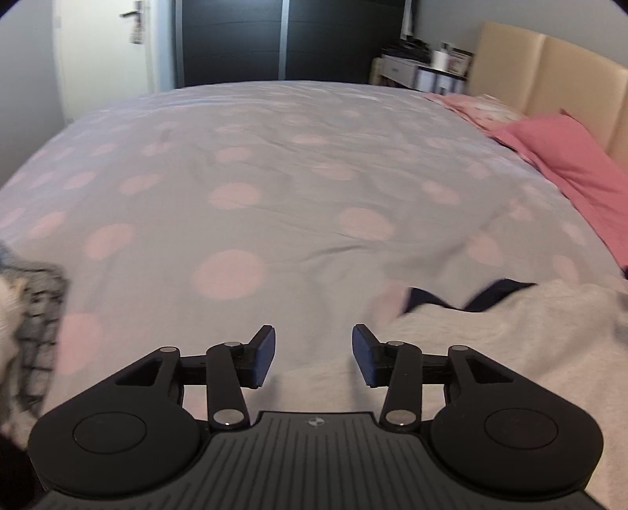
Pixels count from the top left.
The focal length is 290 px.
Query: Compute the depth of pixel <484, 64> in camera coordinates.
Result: 1089 millimeters
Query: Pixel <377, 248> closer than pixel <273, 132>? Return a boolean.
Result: true
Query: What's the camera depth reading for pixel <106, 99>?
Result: 1443 millimeters
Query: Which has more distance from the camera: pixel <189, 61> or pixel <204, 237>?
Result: pixel <189, 61>
